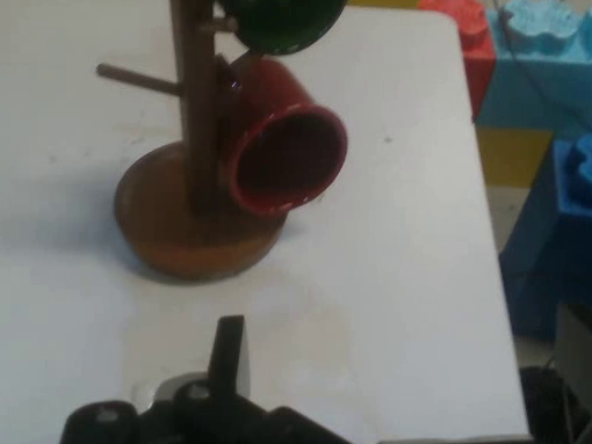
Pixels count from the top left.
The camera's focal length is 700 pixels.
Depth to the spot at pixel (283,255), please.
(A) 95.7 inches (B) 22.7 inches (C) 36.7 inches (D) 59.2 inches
(B) 22.7 inches
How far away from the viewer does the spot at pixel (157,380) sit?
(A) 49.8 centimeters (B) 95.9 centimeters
(A) 49.8 centimeters
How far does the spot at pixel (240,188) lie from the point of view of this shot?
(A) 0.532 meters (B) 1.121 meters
(A) 0.532 meters
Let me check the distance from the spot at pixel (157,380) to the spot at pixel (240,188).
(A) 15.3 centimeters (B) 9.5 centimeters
(A) 15.3 centimeters
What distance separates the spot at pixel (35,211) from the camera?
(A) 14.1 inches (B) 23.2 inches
(B) 23.2 inches
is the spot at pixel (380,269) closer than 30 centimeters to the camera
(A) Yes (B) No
(B) No
